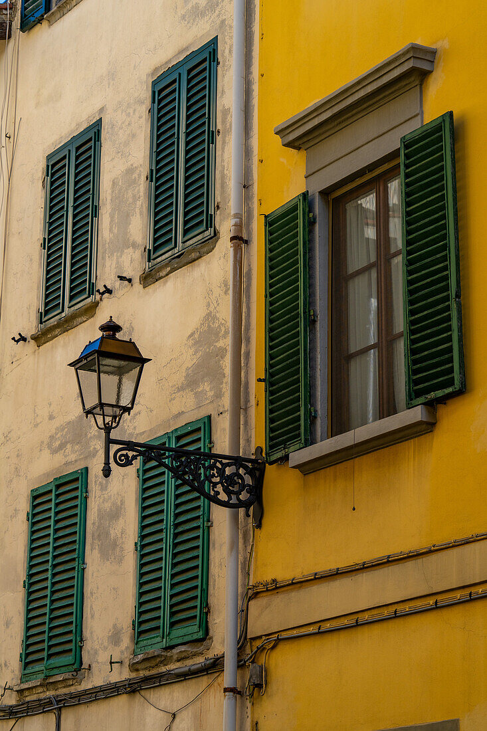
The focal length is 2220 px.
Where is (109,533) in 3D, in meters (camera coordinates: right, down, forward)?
(-1.06, 1.33, 17.68)

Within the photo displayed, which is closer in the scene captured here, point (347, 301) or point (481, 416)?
point (481, 416)

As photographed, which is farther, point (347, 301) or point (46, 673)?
point (46, 673)

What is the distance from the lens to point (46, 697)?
59.3 ft

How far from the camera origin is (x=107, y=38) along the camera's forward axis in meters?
20.6

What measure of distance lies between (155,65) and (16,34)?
5095 millimetres

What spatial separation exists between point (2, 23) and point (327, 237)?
10010mm

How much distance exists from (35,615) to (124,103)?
181 inches

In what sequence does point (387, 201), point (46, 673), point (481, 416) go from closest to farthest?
point (481, 416) < point (387, 201) < point (46, 673)

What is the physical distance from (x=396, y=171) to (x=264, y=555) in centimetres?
267

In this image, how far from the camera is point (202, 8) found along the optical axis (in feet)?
60.0

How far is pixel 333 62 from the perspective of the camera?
600 inches

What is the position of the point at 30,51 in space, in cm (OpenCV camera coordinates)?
(-222, -327, 2317)

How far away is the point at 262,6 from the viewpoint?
55.5ft

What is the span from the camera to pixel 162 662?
1599cm

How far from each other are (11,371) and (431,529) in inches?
371

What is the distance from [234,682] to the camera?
47.2 feet

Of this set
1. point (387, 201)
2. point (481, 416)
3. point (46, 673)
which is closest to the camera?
point (481, 416)

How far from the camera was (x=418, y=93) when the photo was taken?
1373 cm

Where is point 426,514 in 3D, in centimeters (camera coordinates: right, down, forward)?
(104, 84, 1254)

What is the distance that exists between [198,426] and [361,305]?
7.47 feet

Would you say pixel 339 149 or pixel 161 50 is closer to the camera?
pixel 339 149

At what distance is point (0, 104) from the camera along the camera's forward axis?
23746 millimetres
